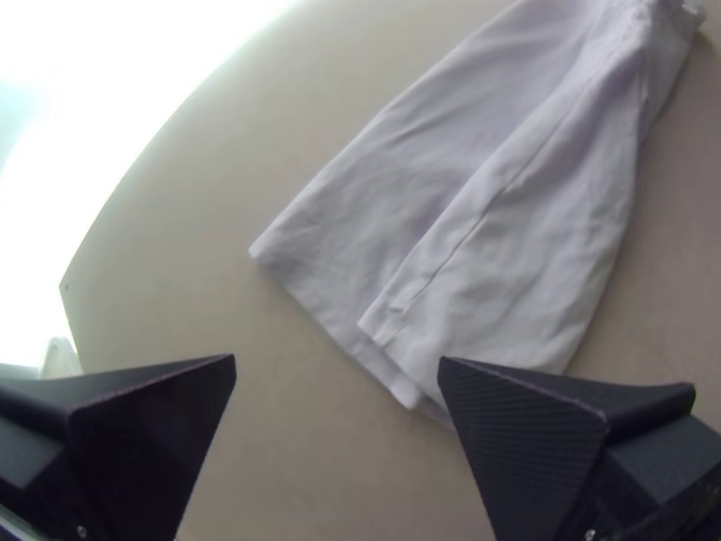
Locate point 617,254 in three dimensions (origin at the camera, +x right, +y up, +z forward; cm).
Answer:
(18.3, 1.2, 19.5)

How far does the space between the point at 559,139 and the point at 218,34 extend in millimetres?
471

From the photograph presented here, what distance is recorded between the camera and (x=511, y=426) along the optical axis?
69mm

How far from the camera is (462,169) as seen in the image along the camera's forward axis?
0.796 feet

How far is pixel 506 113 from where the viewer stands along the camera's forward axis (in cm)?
24.2

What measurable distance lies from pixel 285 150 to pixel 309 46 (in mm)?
144

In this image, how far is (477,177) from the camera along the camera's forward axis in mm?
237

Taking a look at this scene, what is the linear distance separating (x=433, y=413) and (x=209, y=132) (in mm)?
343

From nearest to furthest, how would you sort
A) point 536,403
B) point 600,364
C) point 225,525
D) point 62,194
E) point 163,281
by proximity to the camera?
point 536,403 < point 600,364 < point 225,525 < point 163,281 < point 62,194

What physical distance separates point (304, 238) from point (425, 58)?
20.4 cm

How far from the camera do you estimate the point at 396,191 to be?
0.829ft

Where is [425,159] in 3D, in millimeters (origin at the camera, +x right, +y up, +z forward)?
(50, 84, 252)

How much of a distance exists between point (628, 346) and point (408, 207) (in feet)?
0.623

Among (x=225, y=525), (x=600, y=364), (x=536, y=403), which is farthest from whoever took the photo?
(x=225, y=525)

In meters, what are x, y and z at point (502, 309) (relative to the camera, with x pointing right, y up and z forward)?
(0.093, -0.025, 0.213)

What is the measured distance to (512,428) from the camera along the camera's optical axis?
6.8cm

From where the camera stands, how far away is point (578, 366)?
0.618 feet

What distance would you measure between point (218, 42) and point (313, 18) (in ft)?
0.502

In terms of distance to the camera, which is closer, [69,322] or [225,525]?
[225,525]

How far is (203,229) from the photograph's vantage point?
29.7cm

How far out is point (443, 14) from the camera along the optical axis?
285 mm

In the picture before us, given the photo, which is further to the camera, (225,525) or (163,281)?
(163,281)

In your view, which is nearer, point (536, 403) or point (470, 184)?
point (536, 403)
